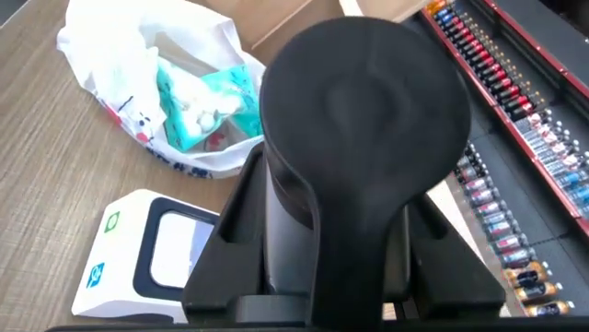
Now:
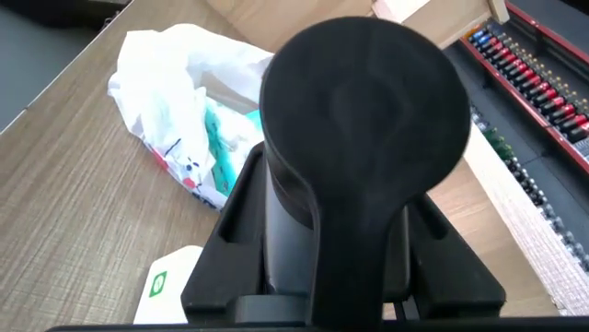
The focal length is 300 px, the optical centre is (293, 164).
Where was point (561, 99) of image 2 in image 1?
[509, 80]
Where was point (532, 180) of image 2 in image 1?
[478, 154]
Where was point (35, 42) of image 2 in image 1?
out of view
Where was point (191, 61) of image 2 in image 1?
[144, 21]
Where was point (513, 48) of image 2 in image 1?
[472, 28]
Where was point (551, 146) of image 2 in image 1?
[497, 124]
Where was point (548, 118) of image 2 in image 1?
[496, 98]
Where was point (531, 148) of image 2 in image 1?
[480, 125]
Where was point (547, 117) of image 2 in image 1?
[495, 97]
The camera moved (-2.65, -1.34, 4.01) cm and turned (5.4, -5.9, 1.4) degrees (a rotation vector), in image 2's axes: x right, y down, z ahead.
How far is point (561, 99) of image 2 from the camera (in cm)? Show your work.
In image 1: (509, 80)
Lens distortion: small
Without the rotation = (509, 80) rotated by (-5.4, 5.9, -1.4) degrees = (552, 98)
Shift in x = 552 - 561 = -9 px, too small to triangulate
Depth ≈ 182.6 cm
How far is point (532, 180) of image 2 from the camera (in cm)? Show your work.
In image 1: (478, 154)
Lens distortion: small
Without the rotation = (478, 154) rotated by (-5.4, 5.9, -1.4) degrees = (524, 177)
Shift in x = 524 - 532 = -8 px, too small to triangulate
Depth ≈ 178.9 cm
